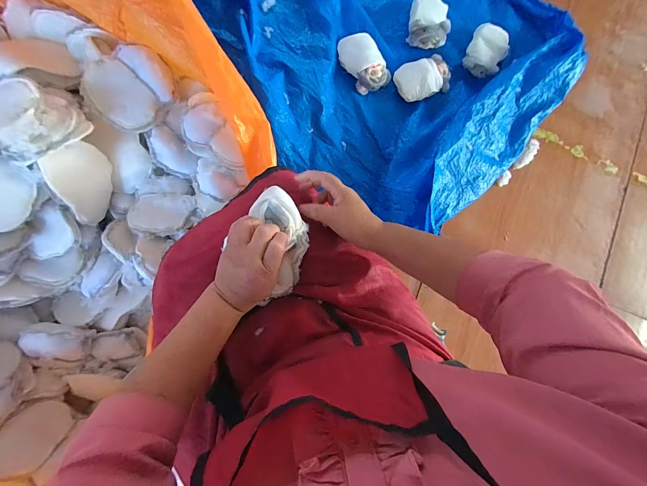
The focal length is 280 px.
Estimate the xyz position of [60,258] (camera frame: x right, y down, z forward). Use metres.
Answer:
(-0.568, 0.033, 0.614)

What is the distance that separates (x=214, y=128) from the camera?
62.7 centimetres

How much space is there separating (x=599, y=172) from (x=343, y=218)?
1.086m

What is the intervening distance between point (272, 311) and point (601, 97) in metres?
1.304

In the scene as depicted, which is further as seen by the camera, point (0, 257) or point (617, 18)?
point (617, 18)

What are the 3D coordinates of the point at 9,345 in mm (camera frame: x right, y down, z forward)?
(-664, 216, 600)

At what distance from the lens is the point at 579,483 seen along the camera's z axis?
0.471 feet

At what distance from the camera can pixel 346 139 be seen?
87.5cm

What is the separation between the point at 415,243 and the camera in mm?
377

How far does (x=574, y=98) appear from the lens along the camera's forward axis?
103.6 cm

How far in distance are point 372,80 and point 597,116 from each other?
79.8 cm

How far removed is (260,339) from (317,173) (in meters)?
0.259

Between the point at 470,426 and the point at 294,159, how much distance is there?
0.776 meters

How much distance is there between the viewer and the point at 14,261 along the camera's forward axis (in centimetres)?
57.5

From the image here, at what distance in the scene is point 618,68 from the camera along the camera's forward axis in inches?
37.05

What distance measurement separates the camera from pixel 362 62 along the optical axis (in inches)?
33.10

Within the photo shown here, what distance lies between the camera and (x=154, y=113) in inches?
24.78

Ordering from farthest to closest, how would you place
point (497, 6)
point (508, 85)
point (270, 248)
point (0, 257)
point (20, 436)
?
point (497, 6) → point (508, 85) → point (20, 436) → point (0, 257) → point (270, 248)

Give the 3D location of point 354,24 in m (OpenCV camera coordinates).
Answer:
(0.097, -0.673, 0.878)

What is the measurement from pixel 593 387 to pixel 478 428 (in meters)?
0.086

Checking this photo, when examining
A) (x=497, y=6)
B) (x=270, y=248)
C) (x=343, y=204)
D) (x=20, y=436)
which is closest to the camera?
(x=270, y=248)

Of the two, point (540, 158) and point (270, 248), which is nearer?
point (270, 248)

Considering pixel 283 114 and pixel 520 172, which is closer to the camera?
pixel 283 114
